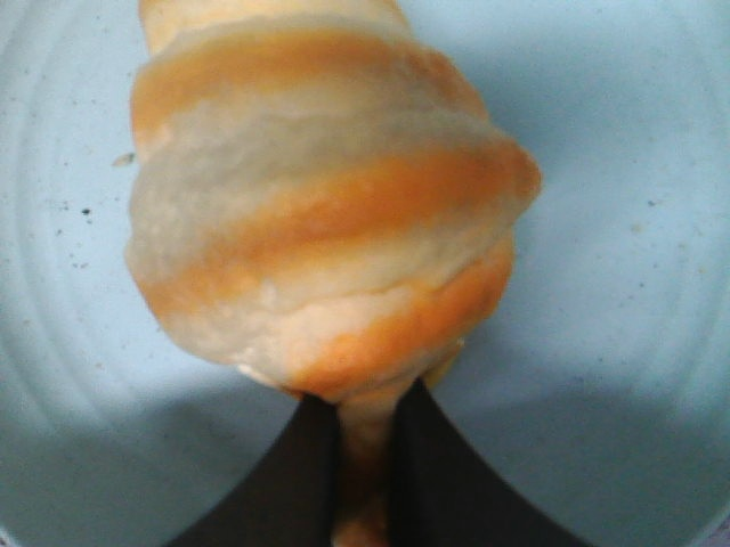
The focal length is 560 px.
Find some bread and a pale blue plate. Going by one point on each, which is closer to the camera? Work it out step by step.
Bread: at (325, 218), depth ≈ 8.8 cm
Pale blue plate: at (616, 171), depth ≈ 14.5 cm
Depths: 8.8 < 14.5
Answer: bread
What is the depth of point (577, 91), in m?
0.150
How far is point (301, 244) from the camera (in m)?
0.088
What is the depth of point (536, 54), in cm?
15.1
